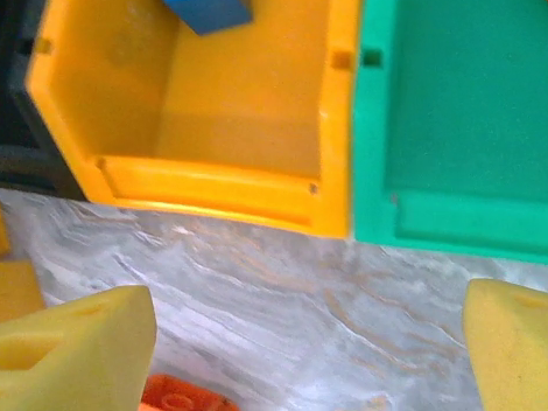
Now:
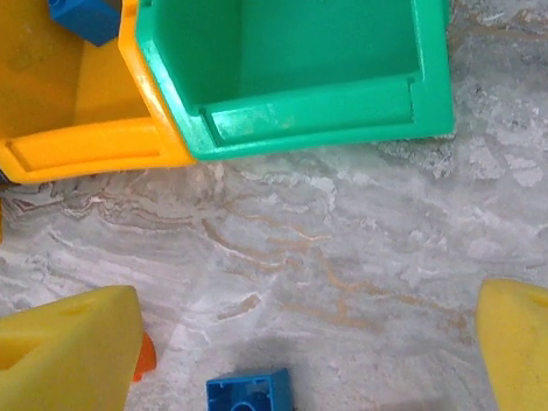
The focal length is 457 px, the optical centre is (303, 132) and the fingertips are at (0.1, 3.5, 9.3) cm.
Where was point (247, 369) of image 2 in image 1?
out of view
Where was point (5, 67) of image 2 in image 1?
[105, 61]
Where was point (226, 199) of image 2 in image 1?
[358, 272]
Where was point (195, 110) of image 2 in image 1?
[388, 196]
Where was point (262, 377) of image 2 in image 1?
out of view
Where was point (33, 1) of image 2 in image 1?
out of view
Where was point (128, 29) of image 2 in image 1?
[336, 88]
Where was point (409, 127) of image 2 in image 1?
out of view
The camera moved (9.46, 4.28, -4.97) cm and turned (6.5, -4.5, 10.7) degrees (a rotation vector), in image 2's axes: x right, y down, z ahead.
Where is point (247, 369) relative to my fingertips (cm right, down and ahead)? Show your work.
Match in image 1: out of view, so can't triangulate
Depth ≈ 21.6 cm
Right of the camera = (x - centre x) · depth / focal length = (247 - 303) · 21.6 / 457 = -2.6 cm
Down from the camera = (y - centre y) · depth / focal length = (369 - 132) · 21.6 / 457 = 11.2 cm
Offset = (right, down, depth) - fingertips = (-2.6, 11.2, 21.6) - (0.1, 3.5, 9.3) = (-2.7, 7.7, 12.3) cm
If I closed now, would that point be between the fingertips? no
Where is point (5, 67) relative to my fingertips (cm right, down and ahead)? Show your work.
Match in image 1: (105, 61)
Lens distortion: small
Corrected for the turn = (105, 61) rotated by (-6.5, 4.5, -10.7) degrees = (143, 148)
Shift in x = 143 - 5 = 138 px
Pixels from centre = 143 - 303 = -160 px
Depth = (focal length · move right - pixels from centre · move ahead) / shift = (457 · 9.46 - (-160) · (-4.97)) / 138 = (4323.22 - 795.2) / 138 = 3528.02 / 138 = 25.6 cm
Right of the camera ≈ -17.0 cm
Down from the camera ≈ -3.7 cm
Offset = (right, down, depth) - fingertips = (-17.0, -3.7, 25.6) - (0.1, 3.5, 9.3) = (-17.1, -7.2, 16.3) cm
If I closed now, would that point be between the fingertips? no
